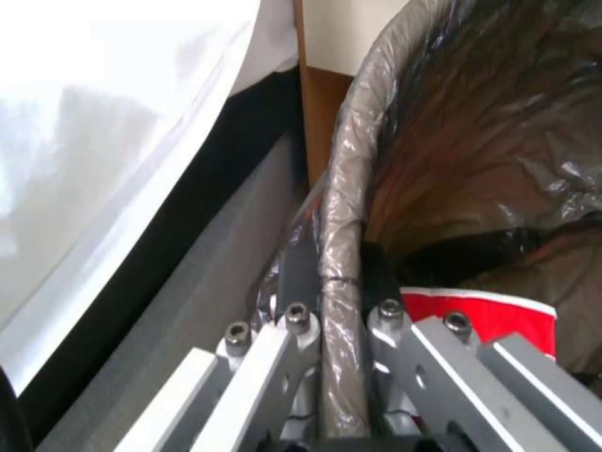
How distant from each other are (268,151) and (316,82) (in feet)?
0.423

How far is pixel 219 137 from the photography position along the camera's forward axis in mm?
420

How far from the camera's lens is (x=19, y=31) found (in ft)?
0.636

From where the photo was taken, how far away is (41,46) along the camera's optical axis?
0.659 ft

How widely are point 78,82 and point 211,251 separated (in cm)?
24.9

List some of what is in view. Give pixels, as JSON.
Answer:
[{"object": "red-and-white cup", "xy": [495, 315]}]

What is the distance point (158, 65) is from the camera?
0.818ft

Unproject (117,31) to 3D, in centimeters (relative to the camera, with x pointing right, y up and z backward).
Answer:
(-13.4, 11.1, -22.6)

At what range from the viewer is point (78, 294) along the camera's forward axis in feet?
0.830

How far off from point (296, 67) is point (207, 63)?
299 mm

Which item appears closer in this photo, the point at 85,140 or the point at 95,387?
the point at 85,140

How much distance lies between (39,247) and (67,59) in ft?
0.335

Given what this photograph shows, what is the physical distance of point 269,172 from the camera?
57.2 cm

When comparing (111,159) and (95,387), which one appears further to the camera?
(95,387)

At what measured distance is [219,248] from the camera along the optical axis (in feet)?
1.490

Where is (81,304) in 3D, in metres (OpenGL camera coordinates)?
(-0.183, -0.048, -0.258)

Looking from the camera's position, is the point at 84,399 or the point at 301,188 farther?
the point at 301,188

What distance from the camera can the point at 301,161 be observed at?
667 mm
